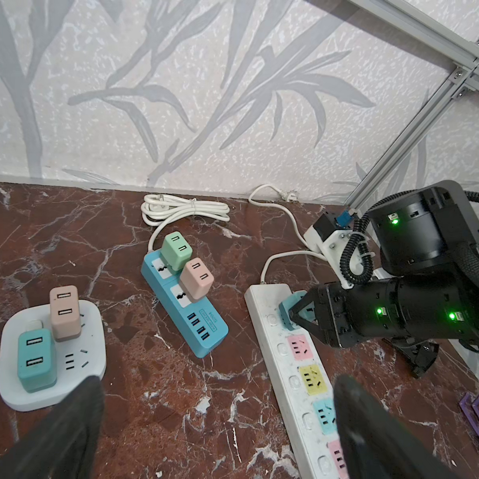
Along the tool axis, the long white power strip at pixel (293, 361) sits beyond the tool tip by 0.205 metres.
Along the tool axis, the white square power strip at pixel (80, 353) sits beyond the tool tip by 0.154 metres.
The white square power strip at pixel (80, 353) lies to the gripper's left.
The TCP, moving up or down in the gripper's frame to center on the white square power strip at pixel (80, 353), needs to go 0.153 metres down.
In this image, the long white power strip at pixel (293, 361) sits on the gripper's right.
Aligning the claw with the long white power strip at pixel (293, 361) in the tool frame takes 0.109 metres right and 0.229 metres down.
